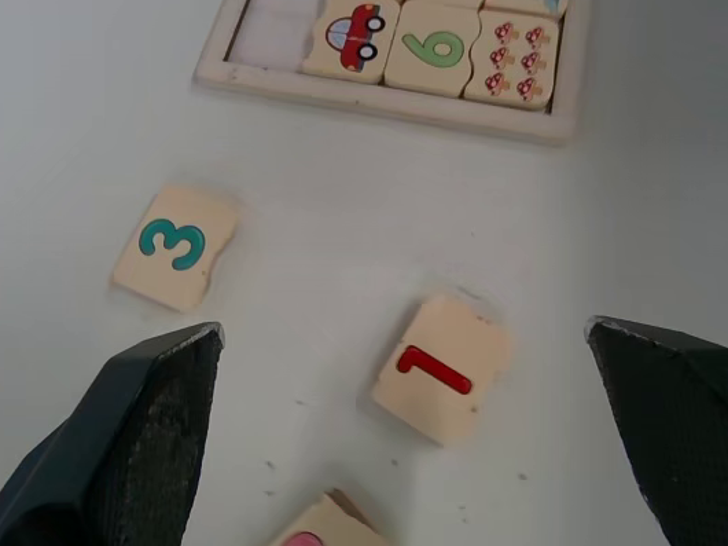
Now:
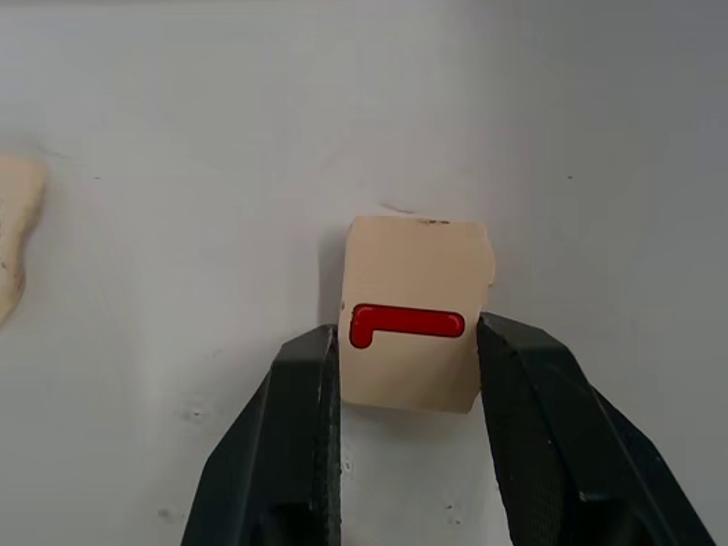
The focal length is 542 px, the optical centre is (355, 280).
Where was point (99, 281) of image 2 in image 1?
[260, 297]
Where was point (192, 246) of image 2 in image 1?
[327, 289]
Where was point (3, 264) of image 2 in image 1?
[203, 272]
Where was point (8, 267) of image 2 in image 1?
[205, 274]
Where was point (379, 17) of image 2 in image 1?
[485, 162]
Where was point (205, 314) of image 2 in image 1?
[326, 336]
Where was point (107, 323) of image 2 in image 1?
[260, 327]
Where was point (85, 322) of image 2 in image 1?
[245, 322]
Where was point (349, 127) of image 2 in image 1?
[449, 232]
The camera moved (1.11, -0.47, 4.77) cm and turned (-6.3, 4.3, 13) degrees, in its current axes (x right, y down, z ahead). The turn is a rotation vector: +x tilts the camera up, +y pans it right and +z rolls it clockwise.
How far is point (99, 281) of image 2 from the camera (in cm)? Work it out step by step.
Match in image 1: (260, 297)
Lens distortion: small
With the camera's turn undone = (260, 297) rotated by (6.3, -4.3, -13) degrees = (217, 264)
Shift in x = 217 − 99 = 118 px
Pixels from centre = 217 − 355 = -138 px
Depth = (focal length × move right − pixels from centre × move ahead) ÷ shift = (542 × 1.11 − (-138) × 4.77) ÷ 118 = (601.62 − (-658.26)) ÷ 118 = 1259.88 ÷ 118 = 10.7 cm
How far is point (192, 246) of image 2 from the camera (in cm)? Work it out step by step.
Match in image 1: (327, 289)
Lens distortion: small
With the camera's turn undone = (327, 289) rotated by (6.3, -4.3, -13) degrees = (282, 240)
Shift in x = 282 − 192 = 90 px
Pixels from centre = 282 − 355 = -73 px
Depth = (focal length × move right − pixels from centre × move ahead) ÷ shift = (542 × 1.11 − (-73) × 4.77) ÷ 90 = (601.62 − (-348.21)) ÷ 90 = 949.83 ÷ 90 = 10.6 cm
